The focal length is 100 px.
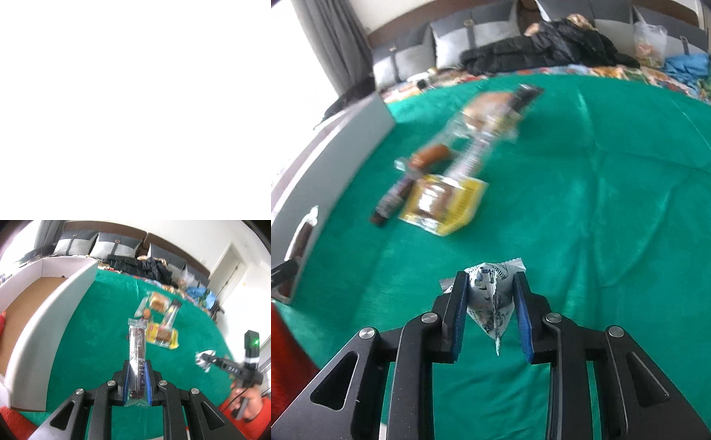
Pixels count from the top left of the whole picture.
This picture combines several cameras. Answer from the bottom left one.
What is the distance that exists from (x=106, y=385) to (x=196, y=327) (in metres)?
0.516

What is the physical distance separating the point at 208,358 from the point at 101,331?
27.6 centimetres

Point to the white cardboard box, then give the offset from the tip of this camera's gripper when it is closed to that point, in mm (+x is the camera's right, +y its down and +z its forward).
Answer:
(50, 315), offset (-130, -67, -14)

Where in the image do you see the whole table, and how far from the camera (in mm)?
[95, 342], 216 mm

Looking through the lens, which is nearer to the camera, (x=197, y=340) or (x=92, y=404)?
(x=92, y=404)

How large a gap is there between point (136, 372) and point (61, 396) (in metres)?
0.143

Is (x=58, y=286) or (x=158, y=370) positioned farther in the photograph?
(x=58, y=286)

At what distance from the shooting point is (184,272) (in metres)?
1.177

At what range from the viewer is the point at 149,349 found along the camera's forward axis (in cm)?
26.1

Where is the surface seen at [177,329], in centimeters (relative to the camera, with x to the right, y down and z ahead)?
(15.4, -2.5, 37.4)

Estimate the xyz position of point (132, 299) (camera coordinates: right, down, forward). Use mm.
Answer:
(-19, -140, 384)

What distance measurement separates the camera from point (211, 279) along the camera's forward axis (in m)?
1.545

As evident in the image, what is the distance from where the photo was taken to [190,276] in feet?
3.805

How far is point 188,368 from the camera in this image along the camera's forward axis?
0.883 ft

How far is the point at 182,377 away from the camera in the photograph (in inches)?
9.48

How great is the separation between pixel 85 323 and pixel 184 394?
24.8 centimetres

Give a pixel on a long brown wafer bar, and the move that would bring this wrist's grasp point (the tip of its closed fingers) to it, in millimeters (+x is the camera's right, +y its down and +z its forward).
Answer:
(137, 355), offset (1, -12, -13)

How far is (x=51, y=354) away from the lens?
0.140m

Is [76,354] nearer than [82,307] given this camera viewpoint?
Yes

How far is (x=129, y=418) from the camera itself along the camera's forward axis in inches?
5.57
